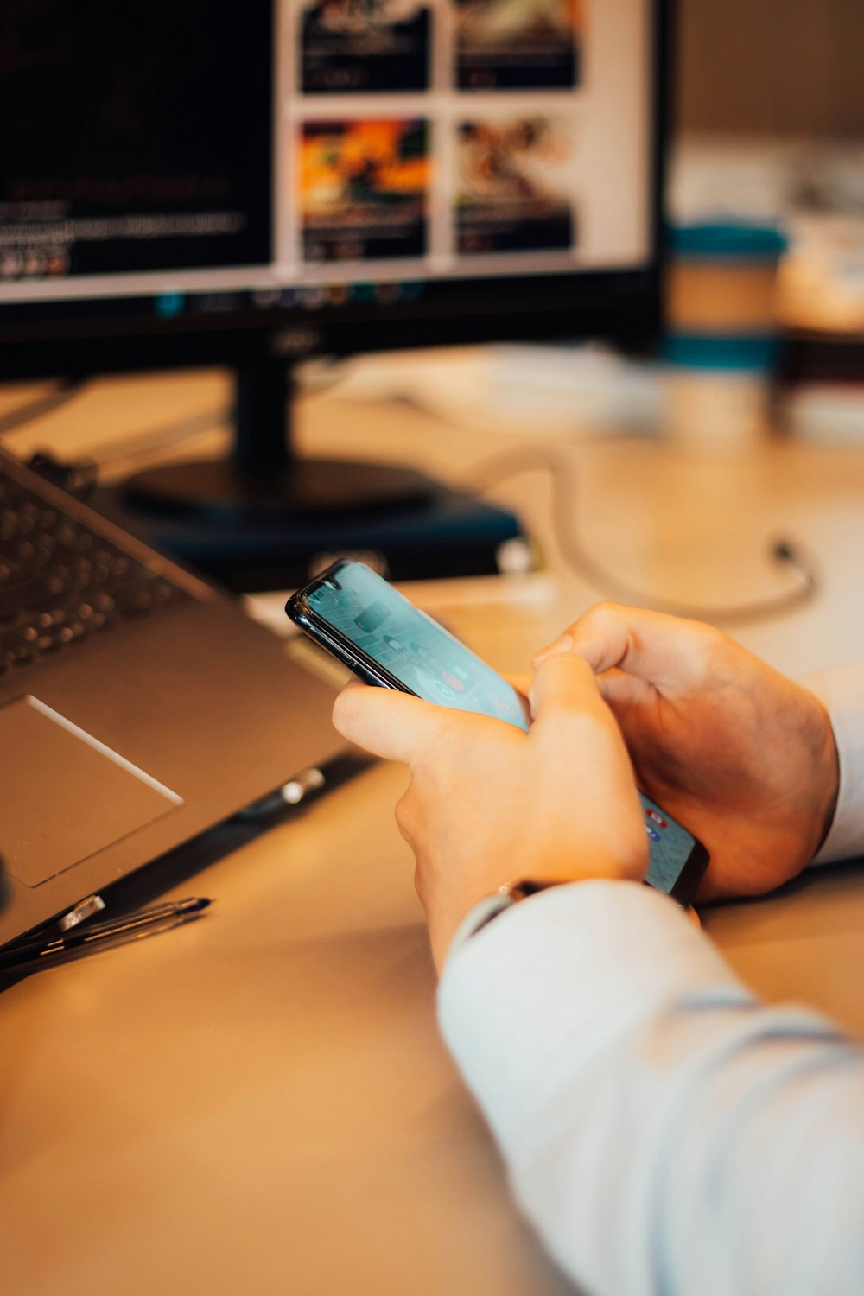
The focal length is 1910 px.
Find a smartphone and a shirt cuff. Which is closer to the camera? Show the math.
Smartphone: at (452, 683), depth ~ 63.6 cm
Shirt cuff: at (565, 985), depth ~ 52.0 cm
Comparison: 52.0 < 63.6
Closer to the camera: shirt cuff
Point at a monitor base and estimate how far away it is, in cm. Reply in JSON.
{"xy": [329, 536], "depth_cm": 89.8}
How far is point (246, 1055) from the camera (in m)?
0.571
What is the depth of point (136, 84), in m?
0.856
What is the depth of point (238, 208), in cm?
90.1
